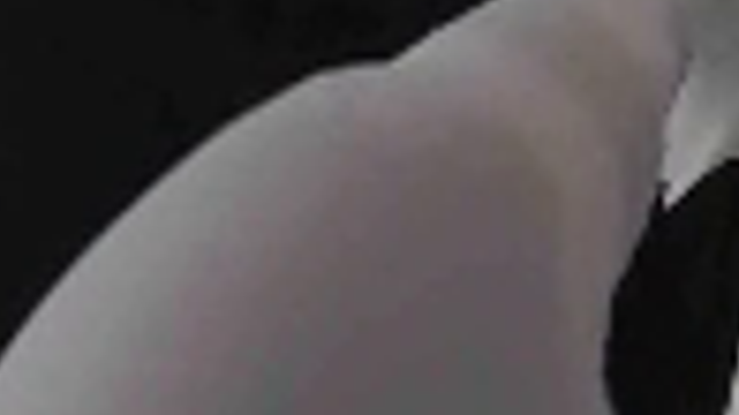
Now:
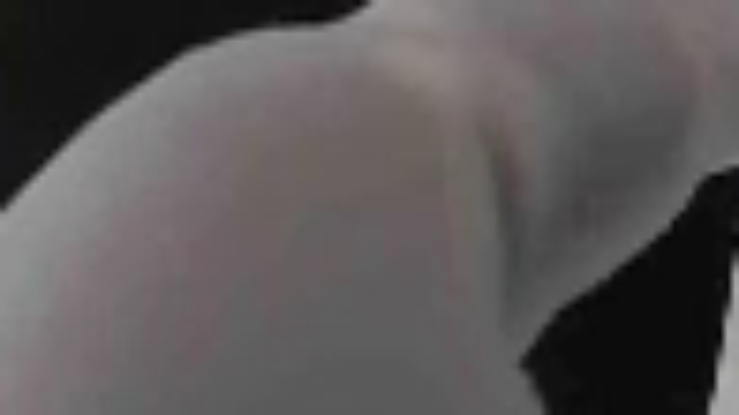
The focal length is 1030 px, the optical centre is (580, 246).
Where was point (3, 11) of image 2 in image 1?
out of view
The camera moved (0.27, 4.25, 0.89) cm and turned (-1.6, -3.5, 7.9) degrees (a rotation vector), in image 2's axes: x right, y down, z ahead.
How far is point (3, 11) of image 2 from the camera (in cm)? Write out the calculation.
In image 1: out of view, so can't triangulate
Depth by eye ≈ 94.2 cm
